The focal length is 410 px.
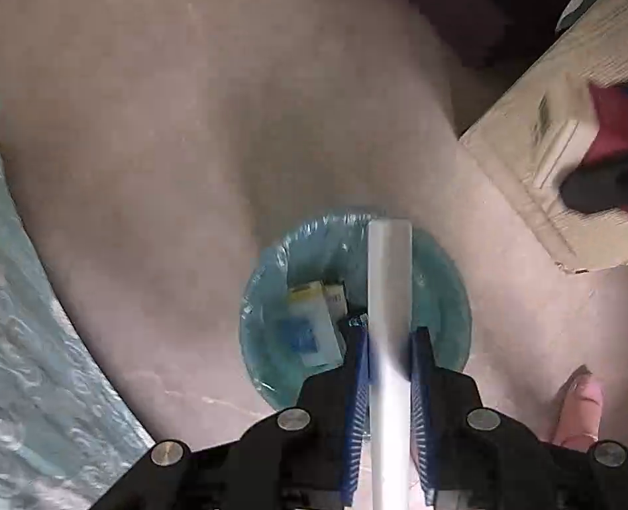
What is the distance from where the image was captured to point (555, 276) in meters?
0.673

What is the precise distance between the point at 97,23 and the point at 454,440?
99.3cm

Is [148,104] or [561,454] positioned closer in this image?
[561,454]

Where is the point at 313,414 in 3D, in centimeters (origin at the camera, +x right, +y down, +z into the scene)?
(-0.1, 3.5, 8.5)

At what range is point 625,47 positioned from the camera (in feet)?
0.918

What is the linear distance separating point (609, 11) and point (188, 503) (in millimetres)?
468

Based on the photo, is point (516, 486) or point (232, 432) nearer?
point (516, 486)

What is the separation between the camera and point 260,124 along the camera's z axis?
0.676 metres

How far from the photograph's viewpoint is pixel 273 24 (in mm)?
708

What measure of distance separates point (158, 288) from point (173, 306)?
38mm

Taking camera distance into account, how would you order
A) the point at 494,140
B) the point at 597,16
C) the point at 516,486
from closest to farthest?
1. the point at 516,486
2. the point at 597,16
3. the point at 494,140

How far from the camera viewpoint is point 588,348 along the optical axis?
2.185 feet

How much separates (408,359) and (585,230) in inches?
22.93

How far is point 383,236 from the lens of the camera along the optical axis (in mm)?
119

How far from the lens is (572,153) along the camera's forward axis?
0.365ft

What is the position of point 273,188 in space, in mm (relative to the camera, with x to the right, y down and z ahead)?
(-68, -108, 661)

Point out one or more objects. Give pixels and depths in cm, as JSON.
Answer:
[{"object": "pale blue bag", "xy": [441, 291], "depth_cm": 41.0}]

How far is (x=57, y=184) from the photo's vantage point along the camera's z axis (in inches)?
25.79
